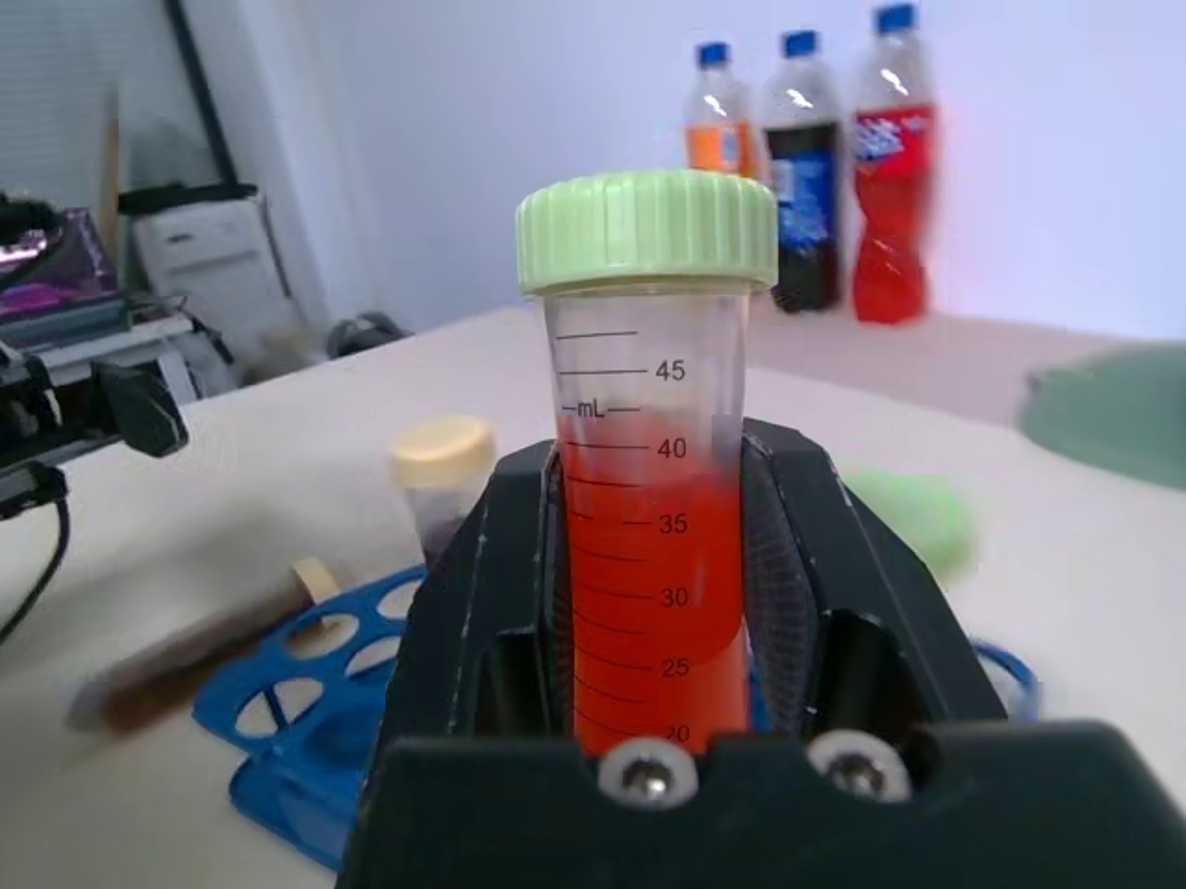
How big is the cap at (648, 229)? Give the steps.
Actual size ≈ 3.0 cm
Edges: (517, 234), (774, 226)
Size in pixels = √((774 − 517)² + (234 − 226)²) = 257 px
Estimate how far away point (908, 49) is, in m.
0.568
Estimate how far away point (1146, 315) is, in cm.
52.4
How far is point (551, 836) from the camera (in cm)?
5.2
